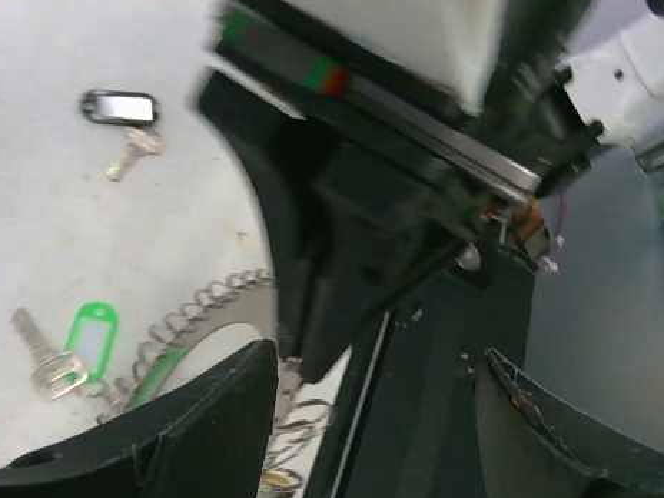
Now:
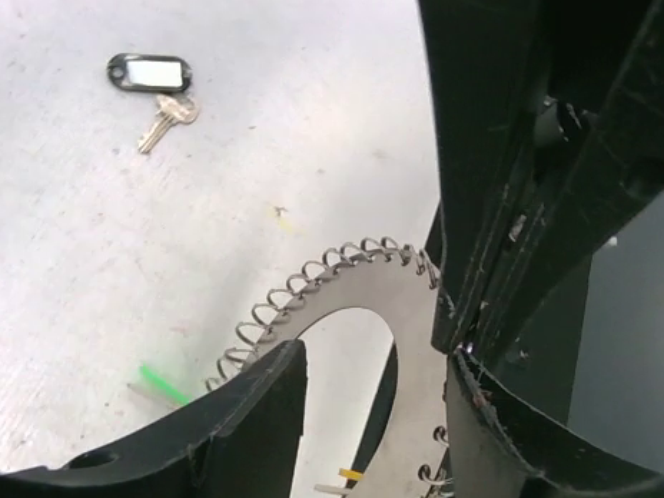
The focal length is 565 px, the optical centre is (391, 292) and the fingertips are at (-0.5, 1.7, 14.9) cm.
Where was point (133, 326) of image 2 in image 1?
[97, 338]
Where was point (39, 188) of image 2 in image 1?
[12, 210]
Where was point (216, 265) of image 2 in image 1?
[180, 284]
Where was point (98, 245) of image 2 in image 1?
[66, 264]
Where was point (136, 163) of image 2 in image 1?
[106, 190]
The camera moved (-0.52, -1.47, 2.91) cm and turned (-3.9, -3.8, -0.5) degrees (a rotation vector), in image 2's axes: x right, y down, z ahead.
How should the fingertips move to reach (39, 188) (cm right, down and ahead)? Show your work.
In image 1: (12, 210)
Lens distortion: small
With the camera's turn undone = (12, 210) rotated by (3.9, 3.8, 0.5) degrees = (61, 171)
Shift in x = 61 - 39 = 22 px
Pixels from centre = 61 - 391 = -330 px
Depth = (focal length · move right - pixels from centre · move ahead) / shift = (565 · (-0.52) - (-330) · 2.91) / 22 = (-293.8 - (-960.3)) / 22 = 666.5 / 22 = 30.3 cm
Right of the camera ≈ -19.2 cm
Down from the camera ≈ -5.7 cm
Offset = (right, down, depth) - fingertips = (-19.2, -5.7, 30.3) - (-0.5, 1.7, 14.9) = (-18.7, -7.4, 15.4) cm
Between the fingers? no
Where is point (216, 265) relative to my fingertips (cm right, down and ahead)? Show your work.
In image 1: (180, 284)
Lens distortion: small
With the camera's turn undone = (180, 284) rotated by (3.9, 3.8, 0.5) degrees = (221, 244)
Shift in y = 244 - 265 = -21 px
Pixels from centre = 244 - 292 = -48 px
Depth = (focal length · move down - pixels from centre · move ahead) / shift = (565 · (-1.47) - (-48) · 2.91) / (-21) = (-830.55 - (-139.68)) / (-21) = -690.87 / (-21) = 32.9 cm
Right of the camera = (x - centre x) · depth / focal length = (216 - 391) · 32.9 / 565 = -10.2 cm
Down from the camera = (y - centre y) · depth / focal length = (265 - 292) · 32.9 / 565 = -1.6 cm
Offset = (right, down, depth) - fingertips = (-10.2, -1.6, 32.9) - (-0.5, 1.7, 14.9) = (-9.7, -3.3, 18.0) cm
Between the fingers? no
